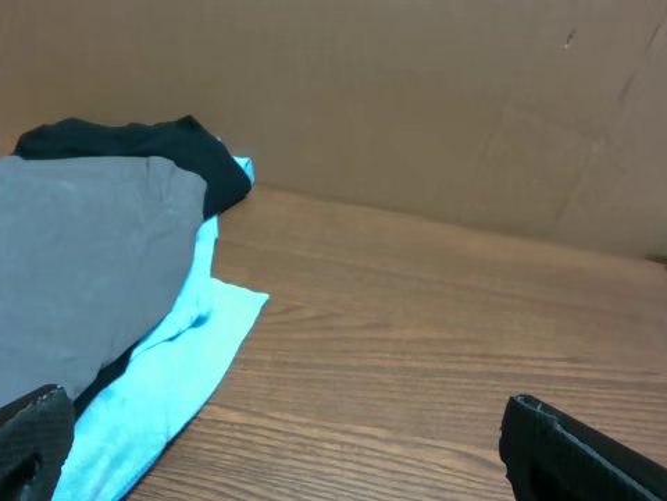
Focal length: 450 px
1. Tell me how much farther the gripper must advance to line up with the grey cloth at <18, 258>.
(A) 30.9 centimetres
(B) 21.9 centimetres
B
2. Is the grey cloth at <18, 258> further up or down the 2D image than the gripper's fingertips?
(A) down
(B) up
B
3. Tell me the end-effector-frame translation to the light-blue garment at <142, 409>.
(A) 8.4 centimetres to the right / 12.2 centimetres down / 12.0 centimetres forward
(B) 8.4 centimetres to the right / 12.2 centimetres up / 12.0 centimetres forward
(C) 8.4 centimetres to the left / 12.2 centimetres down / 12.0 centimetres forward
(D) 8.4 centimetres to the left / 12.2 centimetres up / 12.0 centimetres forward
C
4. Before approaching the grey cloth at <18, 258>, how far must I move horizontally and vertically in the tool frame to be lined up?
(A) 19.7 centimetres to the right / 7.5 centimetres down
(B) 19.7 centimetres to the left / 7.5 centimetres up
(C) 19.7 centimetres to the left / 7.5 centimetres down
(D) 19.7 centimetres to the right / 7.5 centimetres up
C
